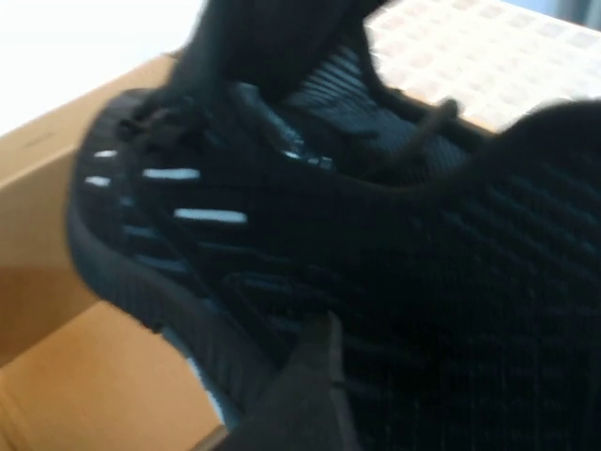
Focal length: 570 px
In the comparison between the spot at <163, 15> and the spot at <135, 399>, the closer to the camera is the spot at <135, 399>.
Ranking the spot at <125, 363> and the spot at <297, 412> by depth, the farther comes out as the spot at <125, 363>.
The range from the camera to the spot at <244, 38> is 6 inches.
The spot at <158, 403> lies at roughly 15 inches from the camera.
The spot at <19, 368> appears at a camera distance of 15 inches.
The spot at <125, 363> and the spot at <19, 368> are 3 inches apart.
